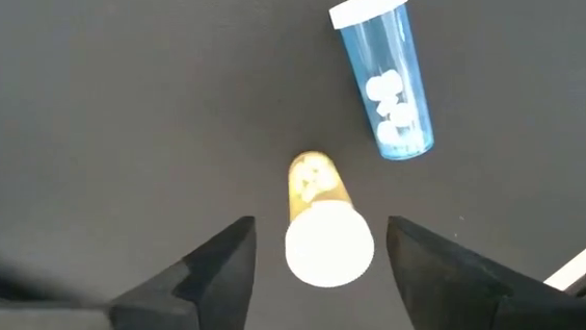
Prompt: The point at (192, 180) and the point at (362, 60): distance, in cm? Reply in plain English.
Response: 8.1 cm

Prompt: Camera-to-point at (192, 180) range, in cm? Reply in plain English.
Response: Around 14.0 cm.

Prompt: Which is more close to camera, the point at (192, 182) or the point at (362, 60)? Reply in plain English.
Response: The point at (362, 60), I think.

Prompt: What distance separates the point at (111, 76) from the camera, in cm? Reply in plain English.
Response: 12.3 cm from the camera.

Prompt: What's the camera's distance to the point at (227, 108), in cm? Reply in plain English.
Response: 13.1 cm, roughly.

